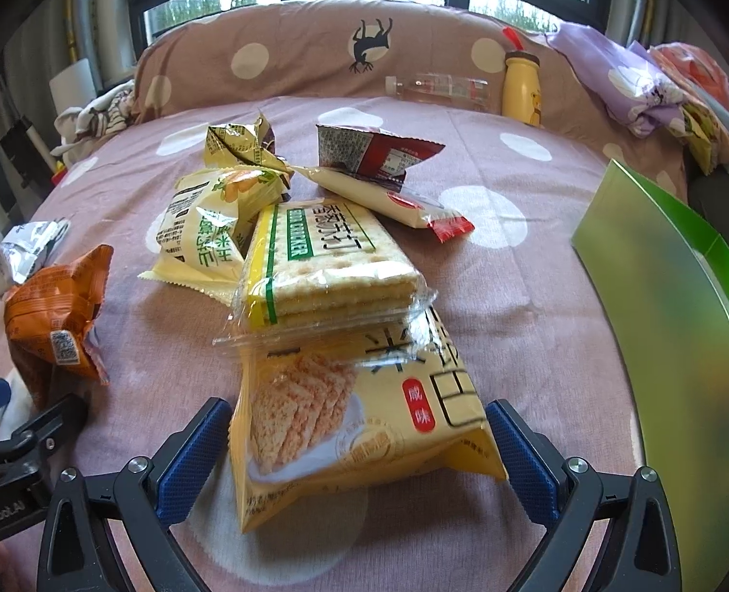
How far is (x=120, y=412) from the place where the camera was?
3.75 inches

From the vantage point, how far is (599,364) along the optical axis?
11.8 centimetres

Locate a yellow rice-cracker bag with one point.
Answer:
[353,420]

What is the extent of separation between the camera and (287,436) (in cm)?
7.2

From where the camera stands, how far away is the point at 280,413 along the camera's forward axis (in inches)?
3.02

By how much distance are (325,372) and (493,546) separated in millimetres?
89

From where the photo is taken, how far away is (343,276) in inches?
3.51

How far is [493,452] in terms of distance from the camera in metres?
0.07

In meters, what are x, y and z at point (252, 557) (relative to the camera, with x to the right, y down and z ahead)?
(-0.038, 0.088, 0.066)

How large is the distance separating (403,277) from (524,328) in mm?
81

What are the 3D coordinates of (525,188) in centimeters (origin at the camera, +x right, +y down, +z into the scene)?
(13.8, -9.5, 21.8)

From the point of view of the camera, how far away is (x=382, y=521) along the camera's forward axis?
3.10 inches

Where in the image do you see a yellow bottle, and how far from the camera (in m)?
[522,87], 0.343 m

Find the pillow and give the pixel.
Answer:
(314,48)

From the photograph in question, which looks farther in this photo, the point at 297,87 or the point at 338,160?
the point at 297,87

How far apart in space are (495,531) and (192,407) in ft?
0.42

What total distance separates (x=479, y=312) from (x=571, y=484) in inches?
3.63

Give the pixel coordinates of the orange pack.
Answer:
(58, 314)

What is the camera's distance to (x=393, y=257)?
98mm

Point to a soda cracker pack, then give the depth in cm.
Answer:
[324, 266], 9.4 cm

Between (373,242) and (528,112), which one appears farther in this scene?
(528,112)

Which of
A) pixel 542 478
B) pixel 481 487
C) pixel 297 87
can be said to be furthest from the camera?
pixel 297 87

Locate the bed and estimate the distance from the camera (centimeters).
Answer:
[531,323], 13.2 centimeters
